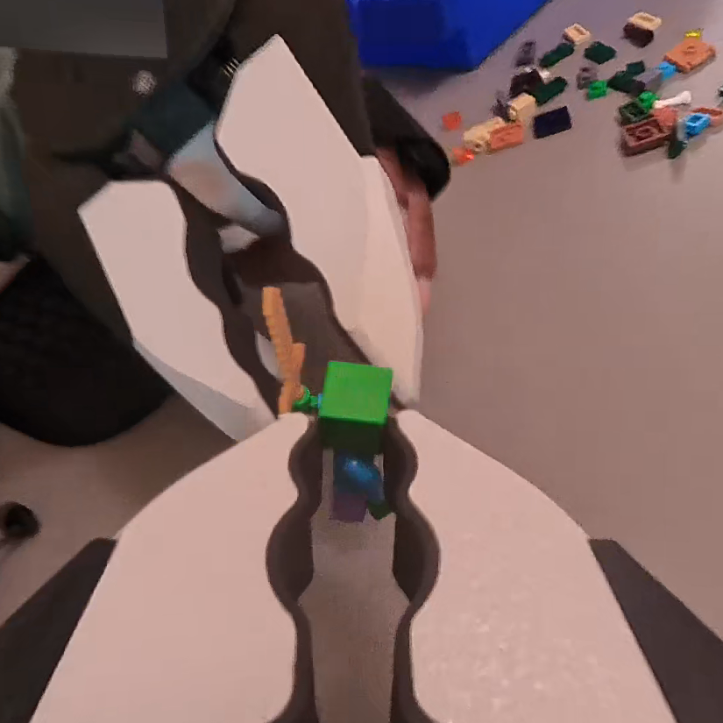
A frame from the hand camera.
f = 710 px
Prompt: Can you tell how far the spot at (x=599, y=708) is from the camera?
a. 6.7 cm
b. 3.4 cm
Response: a. 6.7 cm

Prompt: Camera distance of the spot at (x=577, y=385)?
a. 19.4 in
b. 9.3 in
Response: b. 9.3 in

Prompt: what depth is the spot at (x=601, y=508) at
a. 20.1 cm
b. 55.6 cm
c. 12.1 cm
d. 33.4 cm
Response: a. 20.1 cm

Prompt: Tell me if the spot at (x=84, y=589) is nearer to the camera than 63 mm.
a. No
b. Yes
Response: a. No

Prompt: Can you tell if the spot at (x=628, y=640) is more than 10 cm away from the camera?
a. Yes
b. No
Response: b. No

